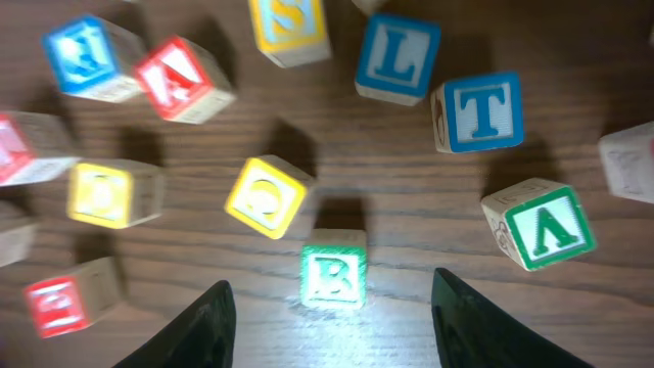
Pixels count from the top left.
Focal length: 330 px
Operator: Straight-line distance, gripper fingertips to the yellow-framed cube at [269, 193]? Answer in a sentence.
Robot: The yellow-framed cube at [269, 193] sits 0.070 m from the gripper's fingertips.
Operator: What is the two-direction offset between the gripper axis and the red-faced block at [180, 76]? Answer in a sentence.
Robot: The sideways and vertical offset from the gripper's axis to the red-faced block at [180, 76] is 0.067 m to the left and 0.052 m up.
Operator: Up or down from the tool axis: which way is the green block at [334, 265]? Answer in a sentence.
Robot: In the gripper's frame, the vertical direction toward the green block at [334, 265] is down.
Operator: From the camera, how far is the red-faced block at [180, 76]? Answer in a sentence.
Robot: Seen from the camera, the red-faced block at [180, 76] lies at a depth of 0.153 m.
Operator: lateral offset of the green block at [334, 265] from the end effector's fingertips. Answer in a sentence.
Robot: The side offset from the fingertips to the green block at [334, 265] works out to 0.005 m to the right.
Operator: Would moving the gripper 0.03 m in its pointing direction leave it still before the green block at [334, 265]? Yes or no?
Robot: Yes
